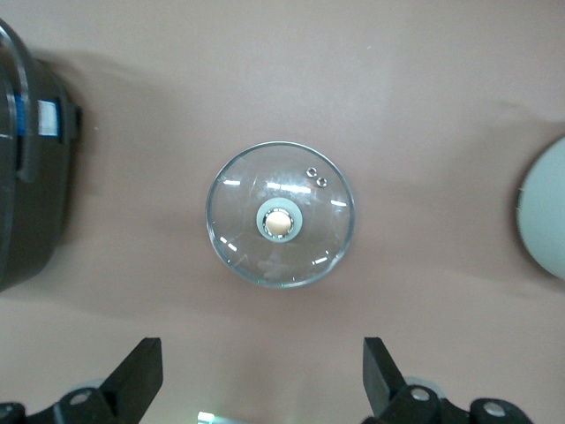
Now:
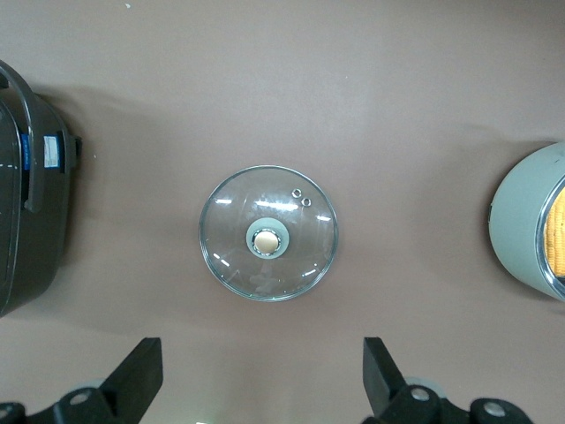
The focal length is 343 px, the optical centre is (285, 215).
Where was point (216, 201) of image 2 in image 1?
[225, 179]
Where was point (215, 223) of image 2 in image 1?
[224, 202]
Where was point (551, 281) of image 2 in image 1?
out of view
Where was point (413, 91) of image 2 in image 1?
[441, 64]
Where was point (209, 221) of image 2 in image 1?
[217, 200]
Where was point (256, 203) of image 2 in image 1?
[268, 182]
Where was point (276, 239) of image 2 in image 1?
[289, 220]
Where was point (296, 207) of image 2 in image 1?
[310, 187]
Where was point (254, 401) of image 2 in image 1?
[260, 393]
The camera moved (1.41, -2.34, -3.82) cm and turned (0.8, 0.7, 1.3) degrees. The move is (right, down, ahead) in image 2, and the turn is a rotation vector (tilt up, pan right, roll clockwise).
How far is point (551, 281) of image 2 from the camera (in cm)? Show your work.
Match in image 1: out of view, so can't triangulate
Estimated depth: about 46.6 cm
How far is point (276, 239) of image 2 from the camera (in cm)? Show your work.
Match in image 1: (289, 220)
Lens distortion: small
With the camera's turn undone = (289, 220) rotated by (-0.8, -0.7, -1.3) degrees = (285, 225)
Disparity in y = 225 - 239 = -14 px
Pixels from centre = 225 - 215 = 10 px
Depth = (focal length * move down - pixels from centre * move ahead) / disparity = (343 * (-2.34) - 10 * (-3.82)) / (-14) = (-802.62 - (-38.2)) / (-14) = -764.42 / (-14) = 54.6 cm
